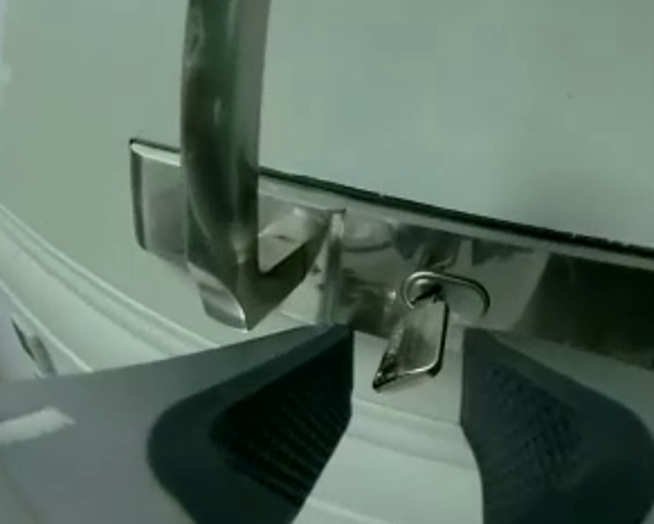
Operator: Which is at a greater distance from the camera, the lock plate at pixel (580, 293) or the handle at pixel (225, 122)?
Robot: The lock plate
Operator: Which is closer: the spot at (97, 277), the spot at (461, 459)?
Robot: The spot at (461, 459)
Operator: I'd like the distance from the camera to the spot at (488, 82). Give it in centimetres.
Robot: 10.4 cm
Operator: How far back from the lens is the spot at (578, 10), in centimetres?
Robot: 7.6 cm
Operator: Estimate, in the real 3D scene, the distance from the lock plate at pixel (580, 293) to the handle at pixel (225, 122). Give it in centimetres.
Robot: 15.2 cm
Operator: Between the spot at (556, 133) and the spot at (124, 264), which is nearer the lens?
Robot: The spot at (556, 133)
Operator: Work out how far the spot at (270, 255) is from the camera's viewpoint. Give it in centimetres.
Robot: 14.9 cm
Operator: Distance between the spot at (97, 277) and the spot at (488, 82) please
Give it in centimetres.
Robot: 32.3 cm
